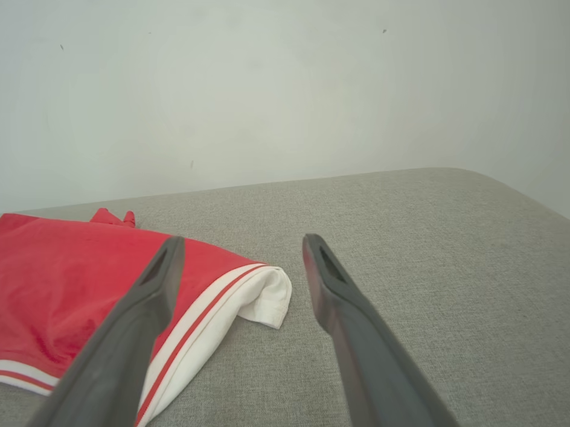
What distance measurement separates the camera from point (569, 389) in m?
0.175

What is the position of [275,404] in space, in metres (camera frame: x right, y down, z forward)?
(-0.005, 0.116, 0.170)

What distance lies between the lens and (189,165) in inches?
24.07

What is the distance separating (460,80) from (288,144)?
1.100 feet

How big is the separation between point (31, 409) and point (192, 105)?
0.523 metres

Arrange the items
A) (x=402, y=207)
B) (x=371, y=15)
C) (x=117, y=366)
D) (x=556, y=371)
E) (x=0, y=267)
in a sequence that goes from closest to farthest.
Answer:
(x=117, y=366), (x=556, y=371), (x=0, y=267), (x=402, y=207), (x=371, y=15)

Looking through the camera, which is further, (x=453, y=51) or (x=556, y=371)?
(x=453, y=51)

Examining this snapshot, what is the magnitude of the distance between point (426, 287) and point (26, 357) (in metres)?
0.306

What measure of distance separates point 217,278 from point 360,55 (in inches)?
20.11

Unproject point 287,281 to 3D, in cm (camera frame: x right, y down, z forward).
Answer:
(0.2, 5.3, 22.9)

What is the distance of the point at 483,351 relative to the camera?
7.77 inches

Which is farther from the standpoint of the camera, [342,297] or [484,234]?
[484,234]

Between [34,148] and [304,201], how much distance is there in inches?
22.88

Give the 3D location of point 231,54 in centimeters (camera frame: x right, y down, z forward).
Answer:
(-9.6, -28.3, 53.7)

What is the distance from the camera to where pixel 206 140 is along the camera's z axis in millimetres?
594

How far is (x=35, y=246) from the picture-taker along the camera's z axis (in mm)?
271

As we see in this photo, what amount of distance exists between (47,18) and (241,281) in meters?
0.607

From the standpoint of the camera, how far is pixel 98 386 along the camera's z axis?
5.4 centimetres

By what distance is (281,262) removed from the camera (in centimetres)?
27.7

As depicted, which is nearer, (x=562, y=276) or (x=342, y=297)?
(x=342, y=297)

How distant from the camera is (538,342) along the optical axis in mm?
202

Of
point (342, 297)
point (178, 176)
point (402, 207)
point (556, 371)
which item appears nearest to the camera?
point (342, 297)

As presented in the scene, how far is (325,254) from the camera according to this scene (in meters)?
0.100
